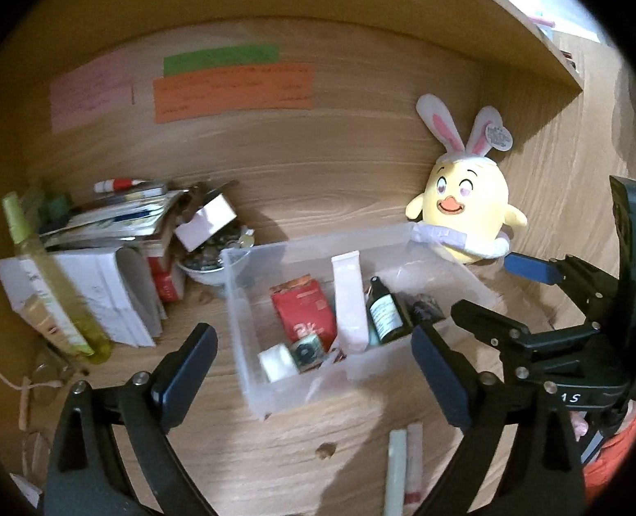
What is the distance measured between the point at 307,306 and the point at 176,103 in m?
0.296

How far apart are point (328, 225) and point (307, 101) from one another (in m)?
0.201

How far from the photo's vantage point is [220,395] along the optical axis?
8.07 inches

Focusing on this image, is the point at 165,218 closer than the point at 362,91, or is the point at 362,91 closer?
the point at 165,218

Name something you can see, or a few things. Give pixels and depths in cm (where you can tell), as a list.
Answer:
- red packet (302, 311): 26.6 cm
- yellow-green bottle (48, 287)
- dark green bottle (384, 314): 24.6 cm
- clear plastic bin (273, 394)
- white roll (275, 362): 19.8 cm
- white tube (350, 294): 26.5 cm

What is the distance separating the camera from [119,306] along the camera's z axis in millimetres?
187

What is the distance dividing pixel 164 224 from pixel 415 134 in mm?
389

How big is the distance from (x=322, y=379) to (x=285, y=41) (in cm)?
36.6

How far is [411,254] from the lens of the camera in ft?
1.144

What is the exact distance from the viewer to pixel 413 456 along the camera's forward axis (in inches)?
5.95

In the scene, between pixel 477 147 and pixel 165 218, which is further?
pixel 477 147

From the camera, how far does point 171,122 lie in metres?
0.244

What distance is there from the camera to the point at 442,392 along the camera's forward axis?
0.240 ft

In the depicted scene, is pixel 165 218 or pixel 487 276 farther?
pixel 487 276

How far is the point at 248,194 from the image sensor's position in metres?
0.341

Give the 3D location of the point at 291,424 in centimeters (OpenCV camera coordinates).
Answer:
(-2.3, 15.0, 18.9)

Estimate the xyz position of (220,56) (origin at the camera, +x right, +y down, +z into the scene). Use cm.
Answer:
(-11.7, -24.4, 21.4)

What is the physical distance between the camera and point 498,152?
1.076ft
